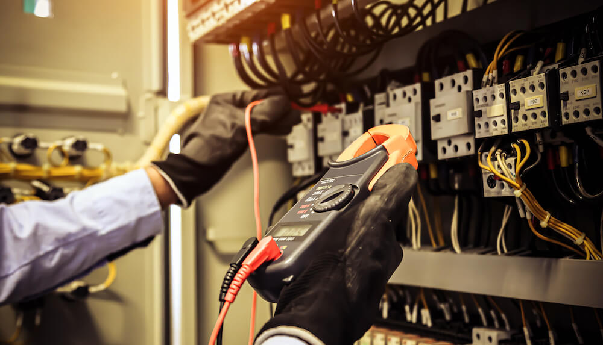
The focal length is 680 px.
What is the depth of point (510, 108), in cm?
81.4
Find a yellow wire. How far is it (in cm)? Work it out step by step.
Position in the image: (426, 216)
Opposite edges: (417, 183), (435, 247)
Span in pixels = √((435 − 417)² + (247 − 183)²) = 66 px
Actual span ≈ 9.9 cm
Distance from the camera = focal length × actual span / span in pixels = 680 × 9.9 / 66 = 102.0 cm
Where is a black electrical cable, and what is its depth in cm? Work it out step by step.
Position in the image: (242, 68)
Opposite edges: (228, 44), (254, 88)
Span in pixels = √((254 − 228)² + (88 − 44)²) = 51 px
Actual span ≈ 8.4 cm
Distance from the camera = focal length × actual span / span in pixels = 680 × 8.4 / 51 = 112.0 cm
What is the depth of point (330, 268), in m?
0.668
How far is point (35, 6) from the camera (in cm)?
111.4
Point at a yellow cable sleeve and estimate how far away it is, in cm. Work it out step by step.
Position in the image: (173, 127)
Opposite edges: (137, 166), (202, 96)
Span in pixels = √((202 − 137)² + (166 − 96)²) = 96 px
Actual span ≈ 16.2 cm
Distance from the camera = focal length × actual span / span in pixels = 680 × 16.2 / 96 = 114.8 cm
